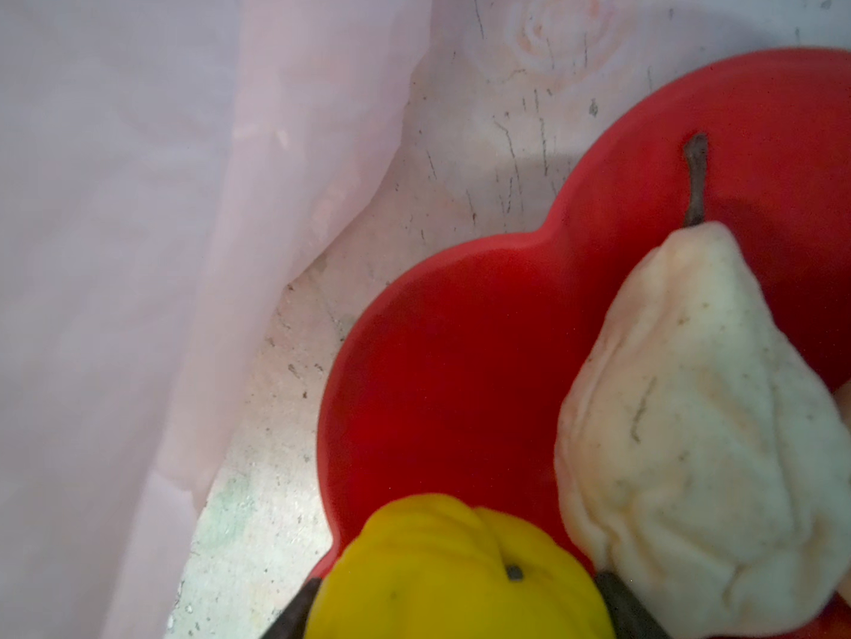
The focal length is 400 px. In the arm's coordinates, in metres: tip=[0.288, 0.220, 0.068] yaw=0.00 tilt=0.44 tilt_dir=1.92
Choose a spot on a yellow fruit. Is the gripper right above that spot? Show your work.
Yellow fruit: at (449, 636)
Spot straight below the gripper: (473, 494)
Error right in the image ≈ 0.005 m (measured parallel to the ground, though from here the point appears left of the landing spot)
Error up in the image ≈ 0.010 m (measured parallel to the ground, though from here the point appears below the landing spot)
Image right, in the arm's axes = (cos(yaw), sin(yaw)) = (cos(0.00), sin(0.00)) = (1.000, 0.000)
Image up, in the arm's axes = (-sin(yaw), cos(yaw)) = (0.000, 1.000)
Move = error right × image right + error up × image up = 0.005 × (1.000, 0.000) + 0.010 × (0.000, 1.000) = (0.005, 0.010) m
Goal = tip + move = (0.288, 0.220) + (0.005, 0.010) = (0.293, 0.230) m
Distance to move = √(0.005² + 0.010²) = 0.011 m
Lined up (within 0.02 m)? 0.011 < 0.02, so yes
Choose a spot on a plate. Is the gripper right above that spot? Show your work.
Plate: at (430, 374)
Spot straight below the gripper: (473, 494)
Error right in the image ≈ -0.008 m
Error up in the image ≈ 0.045 m
Image right, in the arm's axes = (cos(yaw), sin(yaw)) = (cos(0.00), sin(0.00)) = (1.000, 0.000)
Image up, in the arm's axes = (-sin(yaw), cos(yaw)) = (0.000, 1.000)
Move = error right × image right + error up × image up = -0.008 × (1.000, 0.000) + 0.045 × (0.000, 1.000) = (-0.008, 0.045) m
Goal = tip + move = (0.288, 0.220) + (-0.008, 0.045) = (0.280, 0.265) m
Distance to move = √((-0.008)² + 0.045²) = 0.046 m
Lined up (within 0.02 m)? 0.046 ≥ 0.02, so no
